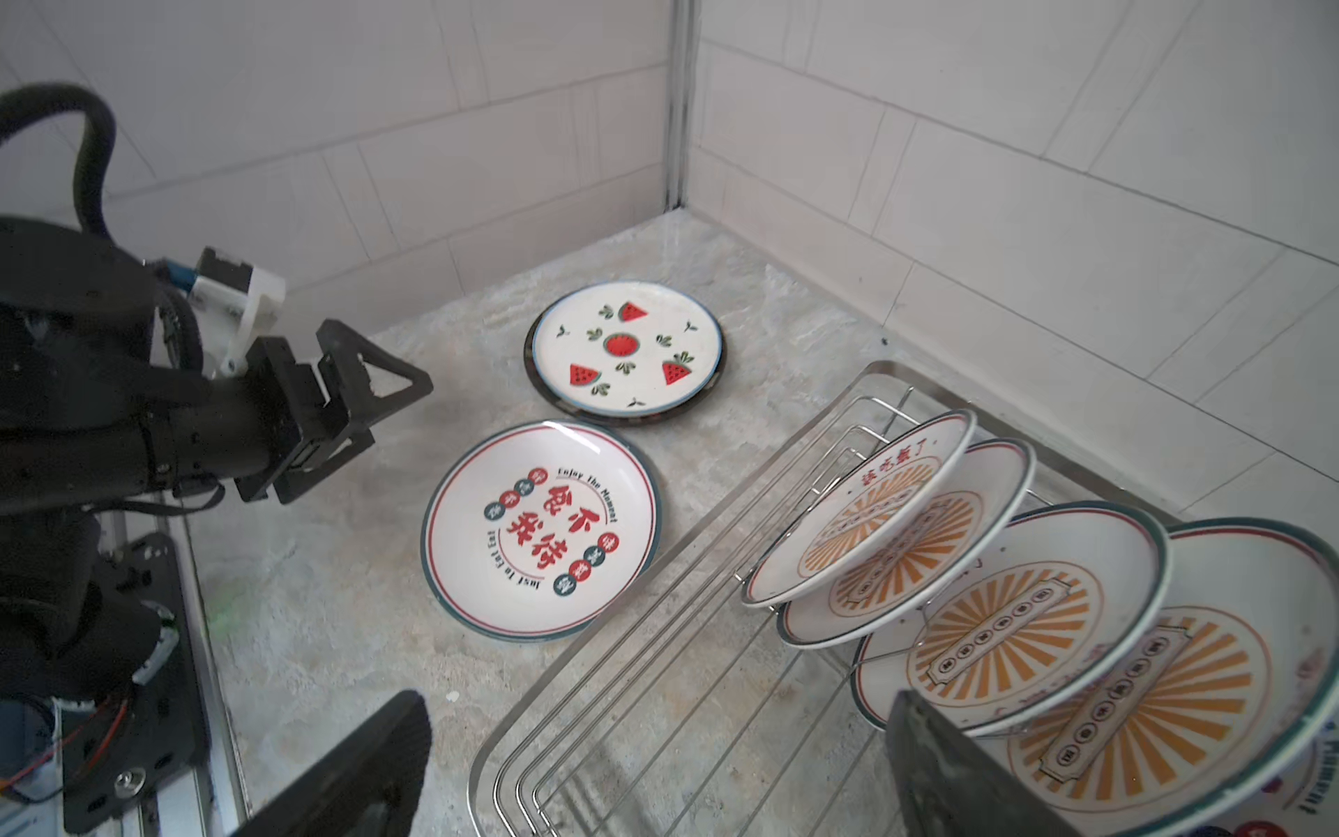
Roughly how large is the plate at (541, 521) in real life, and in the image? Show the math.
Physical size: about 18.7 cm
Edge pixels: (468, 452), (608, 602)
Size in pixels = sqrt((608 - 468)^2 + (602 - 452)^2) = 205 px
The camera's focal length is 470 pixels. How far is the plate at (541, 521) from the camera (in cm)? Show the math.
Depth = focal length * physical size / size in pixels = 470 * 18.7 / 205 = 42.9 cm
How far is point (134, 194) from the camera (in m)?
0.43
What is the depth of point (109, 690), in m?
0.31
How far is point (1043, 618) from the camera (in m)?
0.25
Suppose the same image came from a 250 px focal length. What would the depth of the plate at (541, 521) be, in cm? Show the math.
Depth = focal length * physical size / size in pixels = 250 * 18.7 / 205 = 22.8 cm
